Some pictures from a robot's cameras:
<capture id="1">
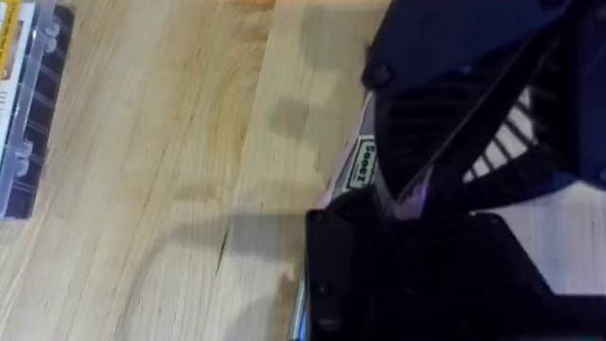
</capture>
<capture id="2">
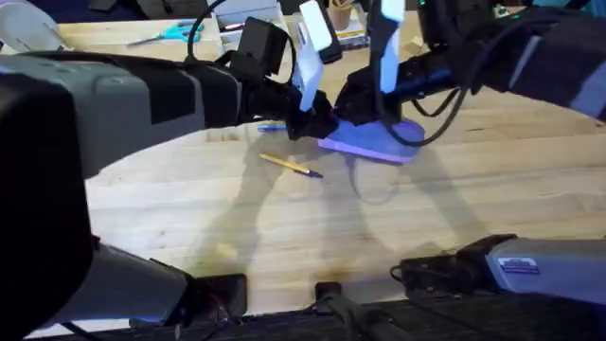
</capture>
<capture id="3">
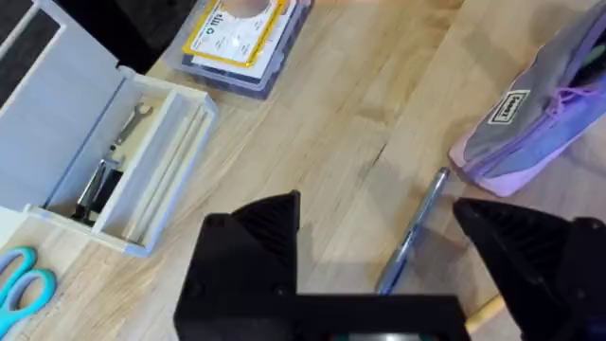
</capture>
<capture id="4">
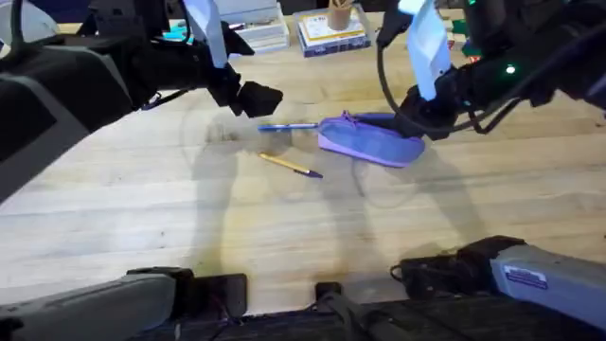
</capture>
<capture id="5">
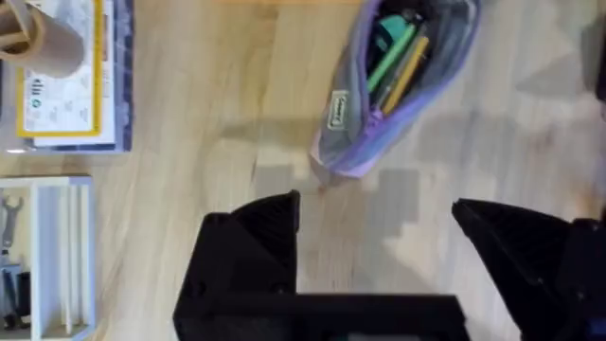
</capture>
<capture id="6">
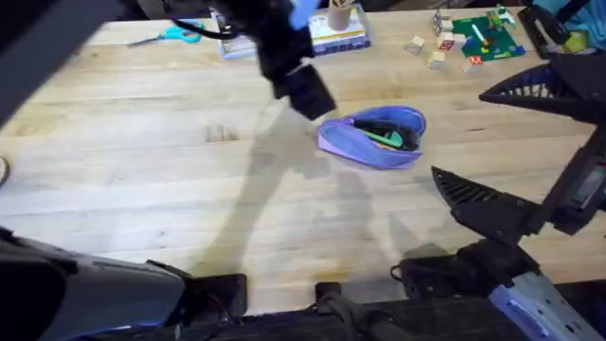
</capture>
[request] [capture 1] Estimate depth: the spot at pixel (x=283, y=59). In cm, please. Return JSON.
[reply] {"result_cm": 30.1}
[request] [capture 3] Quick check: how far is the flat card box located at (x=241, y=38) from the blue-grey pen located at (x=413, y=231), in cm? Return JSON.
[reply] {"result_cm": 28.8}
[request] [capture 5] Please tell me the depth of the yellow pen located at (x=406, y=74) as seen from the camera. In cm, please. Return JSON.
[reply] {"result_cm": 35.5}
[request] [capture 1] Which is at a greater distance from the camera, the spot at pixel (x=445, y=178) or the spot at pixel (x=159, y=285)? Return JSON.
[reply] {"result": "spot at pixel (x=159, y=285)"}
